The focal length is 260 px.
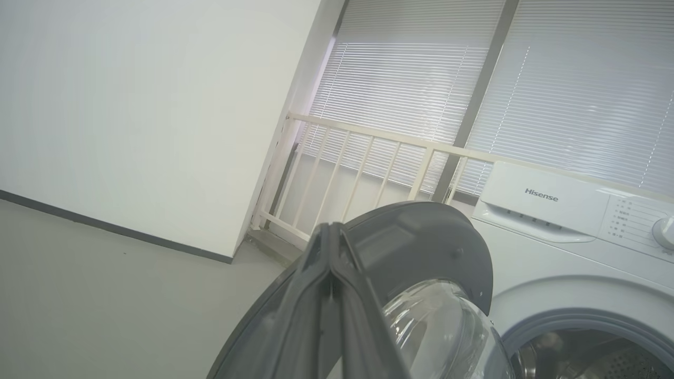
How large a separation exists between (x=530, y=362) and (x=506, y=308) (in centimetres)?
10.2

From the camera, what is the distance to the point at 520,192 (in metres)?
0.501

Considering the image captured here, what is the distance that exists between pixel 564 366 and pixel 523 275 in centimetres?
17.2

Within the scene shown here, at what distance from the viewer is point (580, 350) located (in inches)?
16.69

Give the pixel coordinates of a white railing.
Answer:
(428, 166)

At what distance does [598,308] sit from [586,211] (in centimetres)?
16.8

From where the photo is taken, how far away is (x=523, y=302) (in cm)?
48.2

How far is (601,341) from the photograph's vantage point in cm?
41.0

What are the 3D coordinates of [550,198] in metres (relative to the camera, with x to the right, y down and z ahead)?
(0.395, -0.009, 0.474)

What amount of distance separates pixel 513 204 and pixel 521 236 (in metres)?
0.064

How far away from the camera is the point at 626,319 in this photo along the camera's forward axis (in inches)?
15.86

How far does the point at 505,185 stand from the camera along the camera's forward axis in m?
0.517

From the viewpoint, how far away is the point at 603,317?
1.362ft

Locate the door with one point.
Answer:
[421,237]

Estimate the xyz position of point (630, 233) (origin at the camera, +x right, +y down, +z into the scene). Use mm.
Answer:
(483, 51, 406)

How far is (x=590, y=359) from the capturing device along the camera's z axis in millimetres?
415
